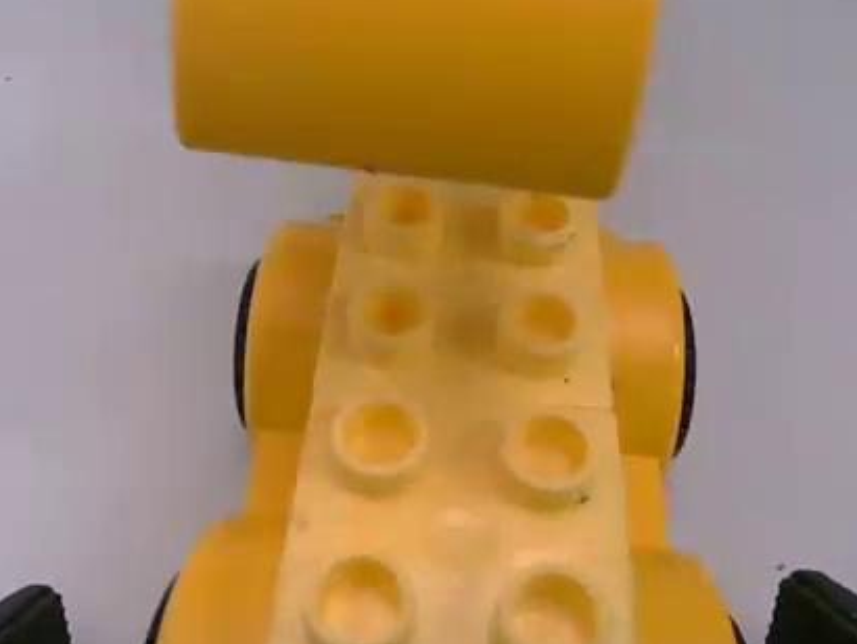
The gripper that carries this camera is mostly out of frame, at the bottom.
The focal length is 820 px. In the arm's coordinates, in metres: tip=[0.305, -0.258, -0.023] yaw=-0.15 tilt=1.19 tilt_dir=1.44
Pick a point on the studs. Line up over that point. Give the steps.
Studs: at (360, 607)
Going straight down, the gripper lands at: (419, 624)
Offset right in the picture ≈ -0.005 m
Offset up in the picture ≈ -0.008 m (measured parallel to the ground, though from here the point appears above the landing spot)
Picture right, in the arm's axes = (cos(yaw), sin(yaw)) = (cos(-0.15), sin(-0.15)) = (0.989, -0.149)
Picture up, in the arm's axes = (-sin(yaw), cos(yaw)) = (0.149, 0.989)
Move = offset right · picture right + offset up · picture up = -0.005 · (0.989, -0.149) + (-0.008) · (0.149, 0.989) = (-0.006, -0.007) m
Goal = tip + move = (0.305, -0.258) + (-0.006, -0.007) = (0.299, -0.265) m
Distance to move = √((-0.006)² + (-0.007)²) = 0.009 m
Already lined up (within 0.02 m)? 0.009 < 0.02, so yes
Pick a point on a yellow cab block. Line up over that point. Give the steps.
Yellow cab block: at (417, 5)
Going straight down, the gripper lands at: (419, 624)
Offset right in the picture ≈ 0.002 m
Offset up in the picture ≈ 0.018 m
Picture right, in the arm's axes = (cos(yaw), sin(yaw)) = (cos(-0.15), sin(-0.15)) = (0.989, -0.149)
Picture up, in the arm's axes = (-sin(yaw), cos(yaw)) = (0.149, 0.989)
Move = offset right · picture right + offset up · picture up = 0.002 · (0.989, -0.149) + 0.018 · (0.149, 0.989) = (0.005, 0.018) m
Goal = tip + move = (0.305, -0.258) + (0.005, 0.018) = (0.310, -0.240) m
Distance to move = √(0.005² + 0.018²) = 0.019 m
Already lined up (within 0.02 m)? 0.019 < 0.02, so yes
